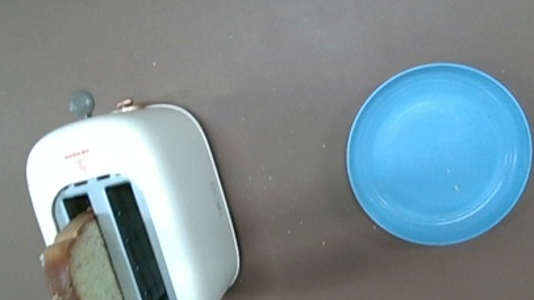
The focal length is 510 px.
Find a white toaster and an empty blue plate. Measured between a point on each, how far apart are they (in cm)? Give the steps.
White toaster: at (186, 201), depth ≈ 47.2 cm
Empty blue plate: at (439, 153), depth ≈ 57.0 cm
Gap across the image ≈ 26.6 cm
Depth gap = 57.0 - 47.2 = 9.8 cm
Straight-line distance = √(gap across the image² + depth gap²) = √(26.6² + 9.8²) = 28.3 cm
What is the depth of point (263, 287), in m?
0.623
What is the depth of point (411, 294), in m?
0.609
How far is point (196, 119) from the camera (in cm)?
59.1
